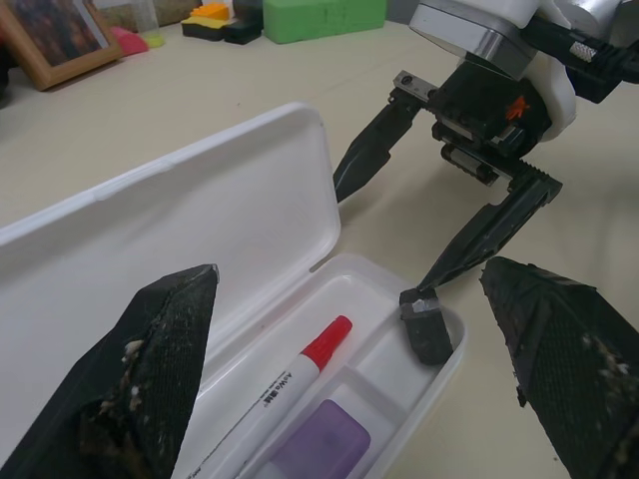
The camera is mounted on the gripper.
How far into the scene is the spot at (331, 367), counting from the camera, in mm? 204 mm
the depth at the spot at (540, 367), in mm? 77 mm
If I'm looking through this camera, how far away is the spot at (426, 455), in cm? 17.6 cm
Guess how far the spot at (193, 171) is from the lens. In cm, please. 16.2 cm
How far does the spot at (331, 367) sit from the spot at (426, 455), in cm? 5.9 cm
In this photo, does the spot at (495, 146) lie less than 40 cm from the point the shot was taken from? yes
